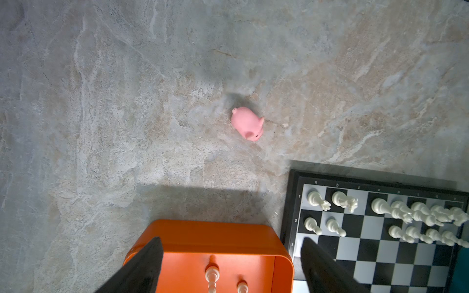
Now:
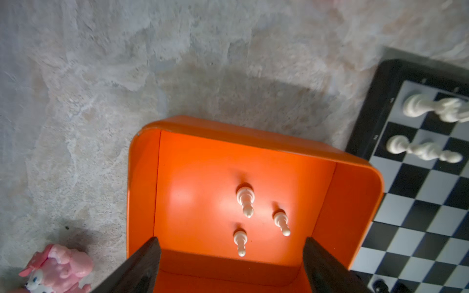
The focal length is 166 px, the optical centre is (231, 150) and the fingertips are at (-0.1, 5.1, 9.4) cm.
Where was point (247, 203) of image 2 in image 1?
[211, 283]
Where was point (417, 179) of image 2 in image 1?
[332, 244]
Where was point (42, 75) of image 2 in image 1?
[57, 204]
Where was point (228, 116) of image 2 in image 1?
[194, 215]
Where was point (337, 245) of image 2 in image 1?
out of view
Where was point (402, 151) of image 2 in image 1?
[312, 230]
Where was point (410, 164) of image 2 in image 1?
[324, 235]
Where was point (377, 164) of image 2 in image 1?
[302, 238]
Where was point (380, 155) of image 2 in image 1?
[302, 232]
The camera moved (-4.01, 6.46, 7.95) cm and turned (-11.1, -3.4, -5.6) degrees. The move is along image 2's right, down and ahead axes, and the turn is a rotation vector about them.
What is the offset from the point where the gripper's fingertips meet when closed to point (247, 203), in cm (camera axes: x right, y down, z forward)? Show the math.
In image 1: (211, 283)
Lens distortion: small
Without the rotation = (211, 283) rotated by (11.1, 3.4, 5.6) degrees = (213, 234)
Shift in x = 213 - 247 = -34 px
Pixels from centre = 213 - 231 = -18 px
Depth = (focal length * move right - pixels from centre * move ahead) / shift = (166 * (-4.01) - (-18) * 7.95) / (-34) = (-665.66 - (-143.1)) / (-34) = -522.56 / (-34) = 15.4 cm
Right of the camera: about 1.5 cm
Down from the camera: about 4.6 cm
From the fingertips = (right, down, depth) - fingertips = (1.5, 4.6, 15.4) - (-0.1, 5.1, 9.4) = (1.6, -0.5, 6.0) cm
If I closed now, would that point be between the fingertips? no
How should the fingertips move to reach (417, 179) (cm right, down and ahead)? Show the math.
In image 1: (332, 244)
Lens distortion: small
Without the rotation = (332, 244) rotated by (11.1, 3.4, 5.6) degrees = (328, 217)
Shift in x = 328 - 417 = -89 px
Pixels from centre = 328 - 231 = 97 px
Depth = (focal length * move right - pixels from centre * move ahead) / shift = (166 * (-4.01) - 97 * 7.95) / (-89) = (-665.66 - 771.15) / (-89) = -1436.81 / (-89) = 16.1 cm
Right of the camera: about 18.2 cm
Down from the camera: about 2.6 cm
From the fingertips = (right, down, depth) - fingertips = (18.2, 2.6, 16.1) - (-0.1, 5.1, 9.4) = (18.3, -2.5, 6.7) cm
If I closed now, would that point be between the fingertips? no
